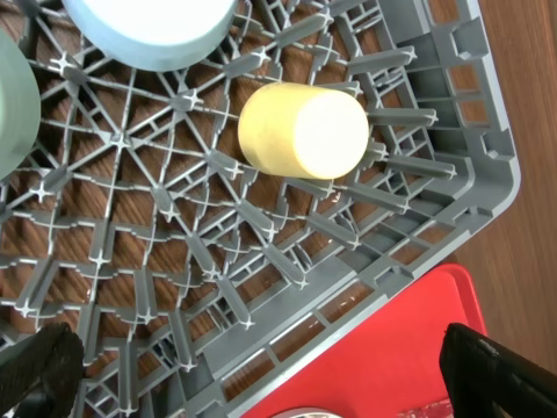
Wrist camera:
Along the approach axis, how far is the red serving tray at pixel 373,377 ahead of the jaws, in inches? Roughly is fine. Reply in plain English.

The approach-axis offset between the TCP and the red serving tray at pixel 373,377 is 10 in.

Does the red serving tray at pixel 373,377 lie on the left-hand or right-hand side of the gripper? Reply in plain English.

To reach the red serving tray at pixel 373,377, the hand has to go right.

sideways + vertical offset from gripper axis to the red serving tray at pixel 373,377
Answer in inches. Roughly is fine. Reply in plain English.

To center the red serving tray at pixel 373,377 on the tool axis, the gripper moves 5 in right and 12 in down.

